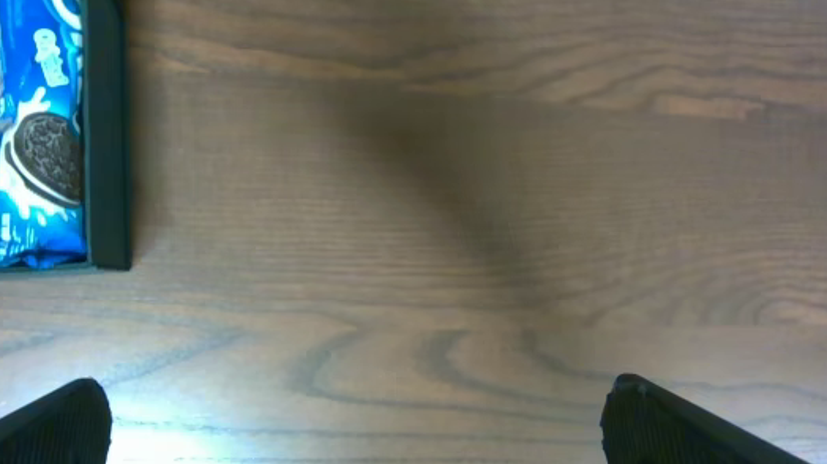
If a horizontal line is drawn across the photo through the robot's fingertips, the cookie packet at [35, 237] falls above it.
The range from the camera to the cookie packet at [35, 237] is 23.7 cm.
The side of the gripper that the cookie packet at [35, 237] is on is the left.
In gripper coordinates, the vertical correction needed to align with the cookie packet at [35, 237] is 3.1 cm down.
